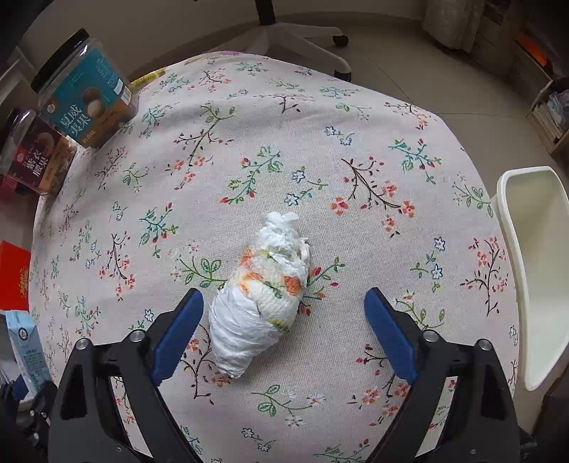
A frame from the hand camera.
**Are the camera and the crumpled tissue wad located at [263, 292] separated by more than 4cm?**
yes

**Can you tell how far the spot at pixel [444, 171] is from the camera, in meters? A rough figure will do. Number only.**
0.13

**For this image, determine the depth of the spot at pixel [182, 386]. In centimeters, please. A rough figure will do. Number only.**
11

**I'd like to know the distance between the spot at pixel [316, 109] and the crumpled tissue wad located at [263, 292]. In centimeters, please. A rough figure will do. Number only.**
14

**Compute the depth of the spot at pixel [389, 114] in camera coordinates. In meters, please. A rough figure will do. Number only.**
0.15

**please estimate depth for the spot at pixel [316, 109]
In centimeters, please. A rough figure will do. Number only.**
15

